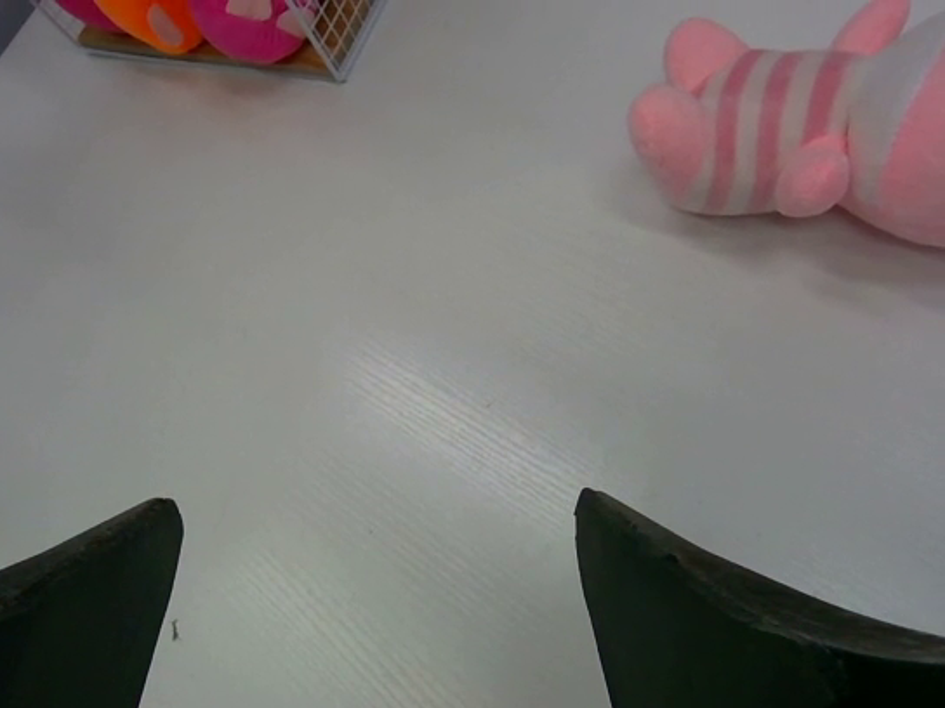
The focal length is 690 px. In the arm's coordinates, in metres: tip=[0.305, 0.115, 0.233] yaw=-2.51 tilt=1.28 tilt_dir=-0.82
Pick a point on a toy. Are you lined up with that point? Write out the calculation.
Toy: pixel (247, 30)
Going straight down, the gripper lands at: (549, 614)
Error right in the picture ≈ -0.150 m
Error up in the picture ≈ 0.370 m
Picture right, in the arm's axes = (cos(yaw), sin(yaw)) = (cos(-2.51), sin(-2.51)) = (-0.807, -0.590)
Picture up, in the arm's axes = (-sin(yaw), cos(yaw)) = (0.590, -0.807)
Move = error right · picture right + error up · picture up = -0.150 · (-0.807, -0.590) + 0.370 · (0.590, -0.807) = (0.339, -0.210) m
Target = tip + move = (0.305, 0.115) + (0.339, -0.210) = (0.644, -0.095) m
Length of the move = √(0.339² + (-0.210)²) = 0.399 m
Lined up (within 0.02 m)? 0.399 ≥ 0.02, so no
